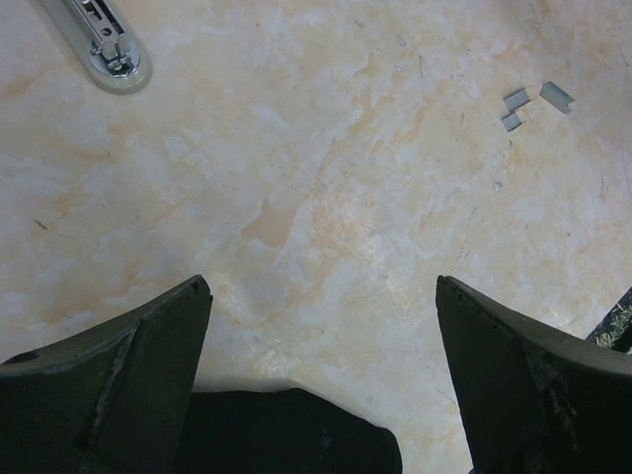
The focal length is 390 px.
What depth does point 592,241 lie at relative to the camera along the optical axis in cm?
36.2

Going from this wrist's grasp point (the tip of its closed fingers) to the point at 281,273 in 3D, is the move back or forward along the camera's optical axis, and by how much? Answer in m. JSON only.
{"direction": "forward", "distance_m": 0.114}

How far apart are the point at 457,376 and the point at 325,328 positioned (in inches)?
5.97

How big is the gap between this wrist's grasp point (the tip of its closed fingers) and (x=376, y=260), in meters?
0.144

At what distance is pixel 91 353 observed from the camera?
7.8 cm

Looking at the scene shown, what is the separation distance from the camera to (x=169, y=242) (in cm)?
24.2

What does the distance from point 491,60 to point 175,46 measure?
26.7cm

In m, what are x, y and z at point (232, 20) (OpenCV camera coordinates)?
(-0.062, -0.153, 0.269)

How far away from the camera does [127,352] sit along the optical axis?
0.088 m

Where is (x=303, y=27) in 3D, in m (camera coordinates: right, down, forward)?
(-0.013, -0.157, 0.286)

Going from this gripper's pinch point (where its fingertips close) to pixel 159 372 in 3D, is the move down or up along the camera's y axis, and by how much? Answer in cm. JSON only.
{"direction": "down", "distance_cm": 1.8}

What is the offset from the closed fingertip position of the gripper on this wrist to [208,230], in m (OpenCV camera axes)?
(-0.074, -0.024, 0.101)

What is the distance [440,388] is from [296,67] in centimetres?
26.5

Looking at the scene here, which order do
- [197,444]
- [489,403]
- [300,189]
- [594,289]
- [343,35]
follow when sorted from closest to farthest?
[489,403] < [197,444] < [300,189] < [343,35] < [594,289]

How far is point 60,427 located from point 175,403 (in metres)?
0.052

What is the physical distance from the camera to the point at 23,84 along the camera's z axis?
8.82 inches

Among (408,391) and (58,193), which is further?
(408,391)

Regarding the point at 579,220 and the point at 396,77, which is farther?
the point at 579,220

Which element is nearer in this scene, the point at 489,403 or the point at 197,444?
the point at 489,403

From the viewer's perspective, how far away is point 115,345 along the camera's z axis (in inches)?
3.31

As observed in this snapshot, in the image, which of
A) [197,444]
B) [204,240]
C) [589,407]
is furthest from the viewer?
[204,240]

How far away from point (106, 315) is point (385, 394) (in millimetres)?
194

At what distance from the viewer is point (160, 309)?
10.8cm

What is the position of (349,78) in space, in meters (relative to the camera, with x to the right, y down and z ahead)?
(0.021, -0.122, 0.295)

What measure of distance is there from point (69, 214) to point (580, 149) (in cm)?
43.0

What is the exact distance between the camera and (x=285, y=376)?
258 millimetres

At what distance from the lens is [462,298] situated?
4.72 inches
